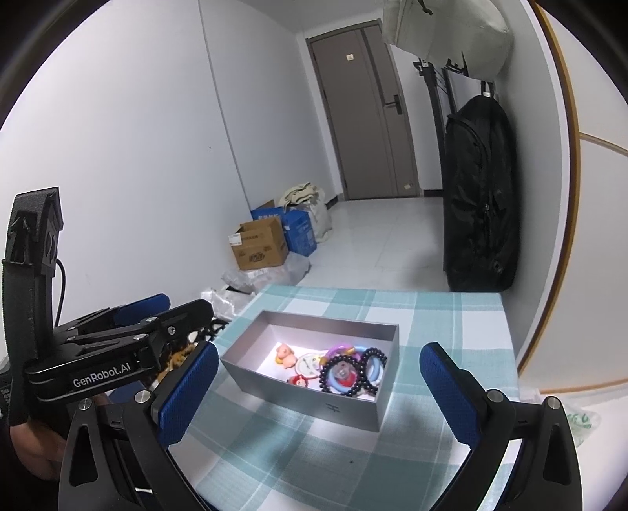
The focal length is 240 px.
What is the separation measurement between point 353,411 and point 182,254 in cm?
111.5

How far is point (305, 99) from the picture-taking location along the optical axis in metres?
1.916

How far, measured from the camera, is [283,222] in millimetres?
1370

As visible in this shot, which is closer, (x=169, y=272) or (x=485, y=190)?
(x=485, y=190)

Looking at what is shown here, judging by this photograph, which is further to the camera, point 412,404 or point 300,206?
point 300,206

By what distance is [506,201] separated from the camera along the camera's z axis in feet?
1.093

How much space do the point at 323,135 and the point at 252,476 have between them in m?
2.670

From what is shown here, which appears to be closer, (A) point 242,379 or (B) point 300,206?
(A) point 242,379

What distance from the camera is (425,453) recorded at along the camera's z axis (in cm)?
15.7

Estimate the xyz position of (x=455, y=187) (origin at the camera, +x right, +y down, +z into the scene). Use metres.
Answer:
(0.263, -0.165, 0.394)

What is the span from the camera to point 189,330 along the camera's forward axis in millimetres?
129

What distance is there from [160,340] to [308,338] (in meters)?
0.215

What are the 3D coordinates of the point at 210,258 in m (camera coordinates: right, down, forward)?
(-0.575, -0.074, 1.182)

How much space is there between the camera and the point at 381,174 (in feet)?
7.590

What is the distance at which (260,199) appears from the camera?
59.79 inches

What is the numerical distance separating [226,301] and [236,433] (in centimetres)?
94.4

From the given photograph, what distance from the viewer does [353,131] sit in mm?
2169
